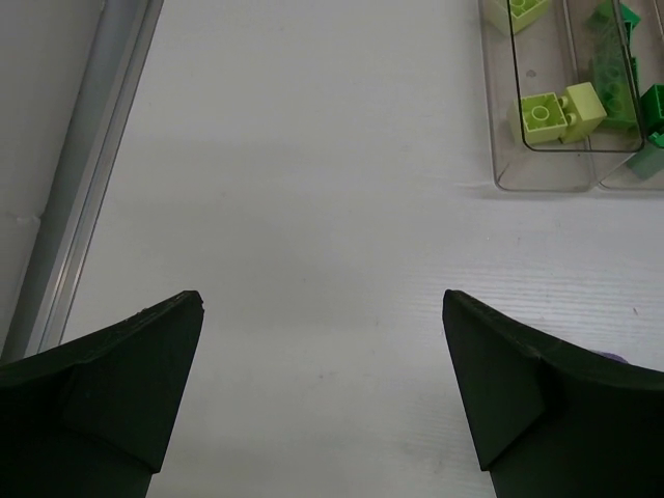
Input: How far is it from the yellow-green container at pixel column 560, row 109 over to the spot at column 508, row 176 in metres? Roughly is fine.
Output: 0.07 m
Input: What is the direct line distance between the spot at column 527, row 86 and the spot at column 212, row 260 in metres? Roughly is fine.
Output: 0.30 m
Input: Checking: how far is the spot at column 568, row 476 from the spot at column 508, row 242 in metres? Roughly is fine.
Output: 0.25 m
Input: Estimate the camera's range to the spot at column 394, row 356. Use metres. Roughly is fine.
Output: 0.29 m
Input: between the spot at column 568, row 476 and the yellow-green container at pixel column 560, row 109 which is further from camera
Output: The yellow-green container at pixel column 560, row 109
Input: I want to know how far the spot at column 394, row 356 is from the spot at column 491, row 300. Use metres. Roughly is fine.
Output: 0.08 m
